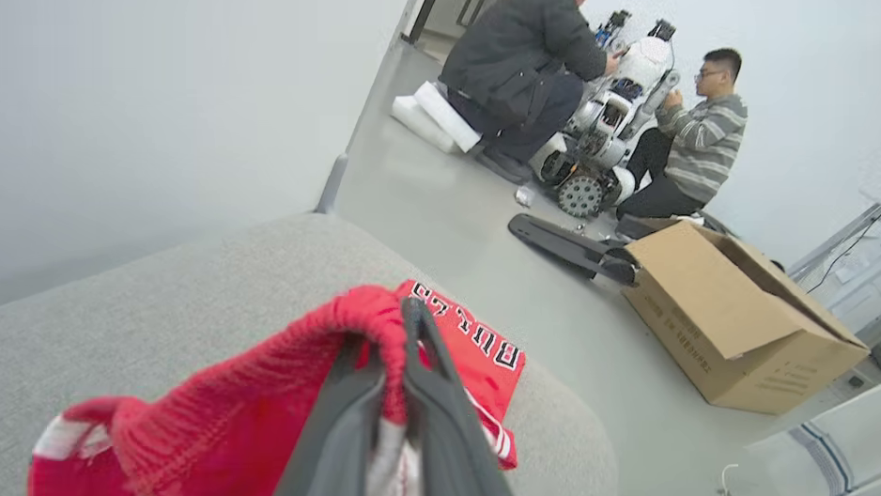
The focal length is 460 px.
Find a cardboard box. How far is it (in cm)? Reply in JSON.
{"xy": [759, 347], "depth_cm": 154.6}
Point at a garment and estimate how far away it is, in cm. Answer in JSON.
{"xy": [704, 128], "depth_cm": 262.9}
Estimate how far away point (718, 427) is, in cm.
171.2
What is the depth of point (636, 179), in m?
3.128
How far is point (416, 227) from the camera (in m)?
1.934
